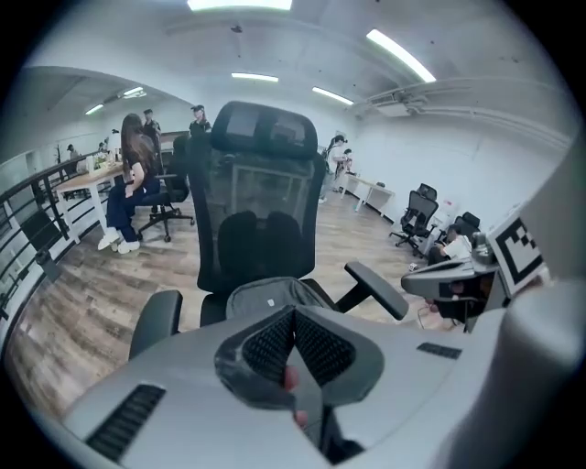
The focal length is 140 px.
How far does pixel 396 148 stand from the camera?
2975 millimetres

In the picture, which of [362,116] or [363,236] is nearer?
[363,236]

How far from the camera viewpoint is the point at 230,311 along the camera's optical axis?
33.6 centimetres

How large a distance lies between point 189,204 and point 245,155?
81.61 inches

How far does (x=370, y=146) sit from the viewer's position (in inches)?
153.42

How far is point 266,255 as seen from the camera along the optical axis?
0.514m

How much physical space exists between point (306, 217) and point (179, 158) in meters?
1.531

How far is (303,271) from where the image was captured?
2.019 feet

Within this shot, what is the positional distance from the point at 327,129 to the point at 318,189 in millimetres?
5456

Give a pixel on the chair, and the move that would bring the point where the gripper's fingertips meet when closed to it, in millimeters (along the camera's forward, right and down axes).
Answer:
(261, 202), offset (360, -121, -170)

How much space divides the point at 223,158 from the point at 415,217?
286.6 centimetres

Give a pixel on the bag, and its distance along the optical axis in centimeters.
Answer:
(270, 296), 45.4 centimeters

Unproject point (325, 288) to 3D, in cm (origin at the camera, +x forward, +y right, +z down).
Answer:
(116.0, 28.0, 46.0)

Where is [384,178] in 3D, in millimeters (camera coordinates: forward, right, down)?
(3474, 2656, -1706)

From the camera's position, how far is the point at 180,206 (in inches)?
68.91

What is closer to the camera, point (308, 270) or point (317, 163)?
point (317, 163)

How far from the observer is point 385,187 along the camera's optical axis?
3.438 metres

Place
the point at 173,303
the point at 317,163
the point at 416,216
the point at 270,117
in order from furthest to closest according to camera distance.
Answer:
the point at 416,216, the point at 317,163, the point at 270,117, the point at 173,303

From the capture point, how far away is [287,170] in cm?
48.1
